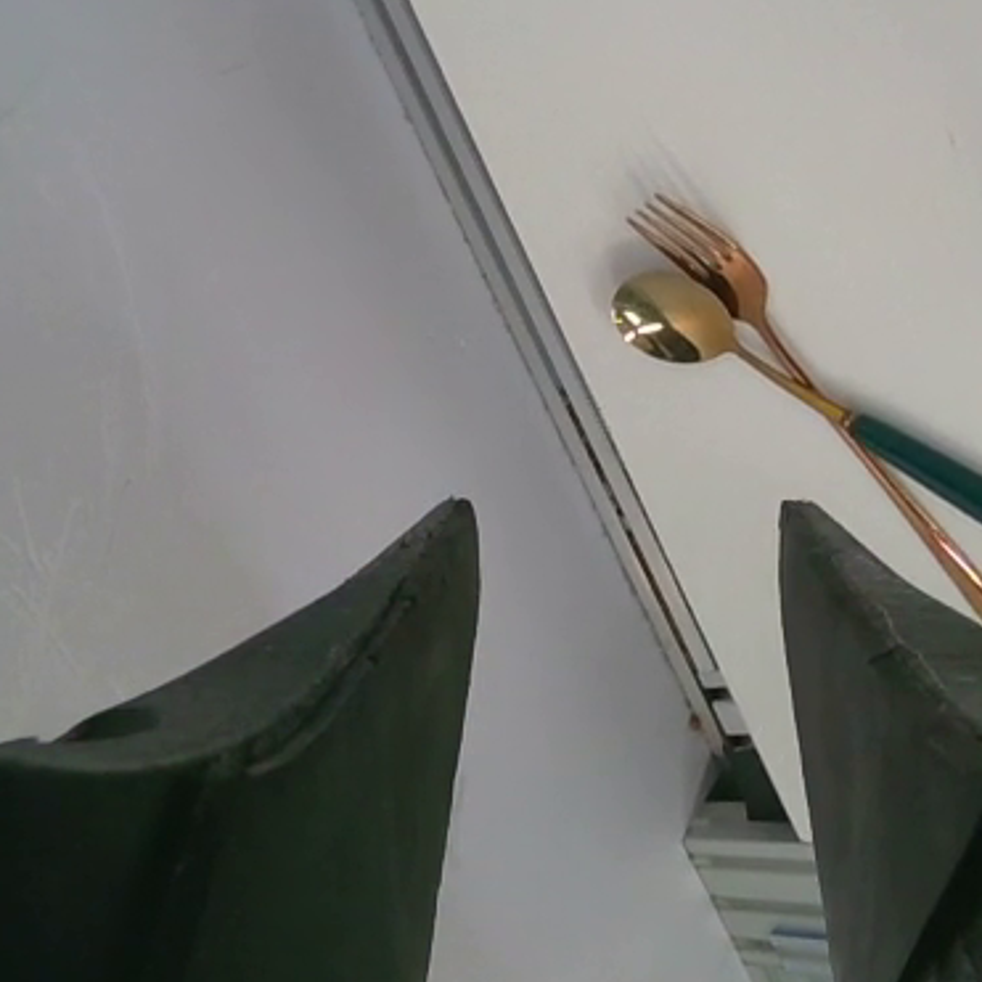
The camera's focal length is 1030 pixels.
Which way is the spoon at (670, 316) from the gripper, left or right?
Right.
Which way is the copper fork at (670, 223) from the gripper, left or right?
Right.
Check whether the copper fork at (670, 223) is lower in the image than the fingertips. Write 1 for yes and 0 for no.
0.
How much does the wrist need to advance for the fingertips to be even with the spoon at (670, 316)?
~0.191 m.
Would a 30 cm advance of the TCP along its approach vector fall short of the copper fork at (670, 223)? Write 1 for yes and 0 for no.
0
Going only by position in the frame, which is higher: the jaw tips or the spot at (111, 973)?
The jaw tips.
